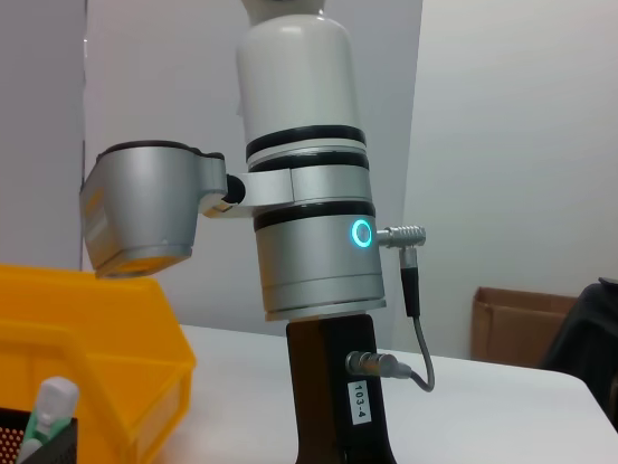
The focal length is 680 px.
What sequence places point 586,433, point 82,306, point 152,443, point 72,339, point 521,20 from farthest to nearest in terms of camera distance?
1. point 521,20
2. point 586,433
3. point 82,306
4. point 152,443
5. point 72,339

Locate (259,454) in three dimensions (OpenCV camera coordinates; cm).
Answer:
(-3.6, 16.4, 50.0)

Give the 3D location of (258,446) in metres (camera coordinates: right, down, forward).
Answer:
(-0.038, 0.162, 0.513)

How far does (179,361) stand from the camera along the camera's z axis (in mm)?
510

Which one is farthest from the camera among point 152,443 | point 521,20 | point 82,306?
point 521,20

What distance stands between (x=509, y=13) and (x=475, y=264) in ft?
3.043

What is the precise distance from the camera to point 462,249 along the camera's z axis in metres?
2.645

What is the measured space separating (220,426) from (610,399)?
2.070 m

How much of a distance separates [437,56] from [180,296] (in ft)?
6.232

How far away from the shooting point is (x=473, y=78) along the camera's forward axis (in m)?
2.511

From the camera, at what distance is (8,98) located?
2.235ft

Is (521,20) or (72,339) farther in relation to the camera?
(521,20)

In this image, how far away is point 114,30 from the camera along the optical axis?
32.38 inches

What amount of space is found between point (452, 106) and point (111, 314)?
219.9 centimetres

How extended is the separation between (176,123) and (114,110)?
75mm

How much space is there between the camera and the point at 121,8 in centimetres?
81.9

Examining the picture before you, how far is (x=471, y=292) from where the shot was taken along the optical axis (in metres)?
2.674

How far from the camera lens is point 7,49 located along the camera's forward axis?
0.672 m

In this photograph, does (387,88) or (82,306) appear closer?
(82,306)

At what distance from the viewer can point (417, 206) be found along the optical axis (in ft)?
8.580

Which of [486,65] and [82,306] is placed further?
[486,65]

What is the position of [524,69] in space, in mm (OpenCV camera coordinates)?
(783, -589, 2499)

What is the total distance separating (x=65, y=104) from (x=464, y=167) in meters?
1.993
